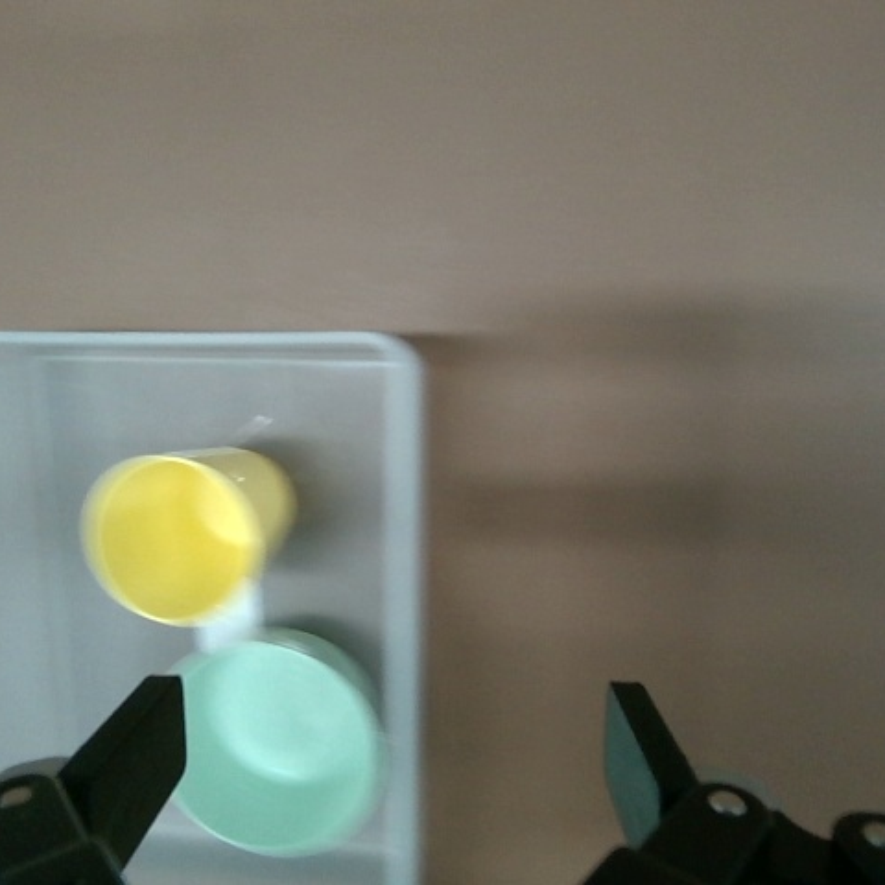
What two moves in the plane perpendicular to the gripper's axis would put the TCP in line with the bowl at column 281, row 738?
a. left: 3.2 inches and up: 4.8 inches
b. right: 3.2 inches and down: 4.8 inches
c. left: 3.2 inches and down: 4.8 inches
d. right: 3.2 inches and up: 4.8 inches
c.
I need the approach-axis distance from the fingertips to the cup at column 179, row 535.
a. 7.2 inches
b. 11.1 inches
a.
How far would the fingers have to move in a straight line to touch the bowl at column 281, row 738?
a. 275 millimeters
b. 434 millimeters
a.
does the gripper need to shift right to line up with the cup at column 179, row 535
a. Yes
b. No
b.
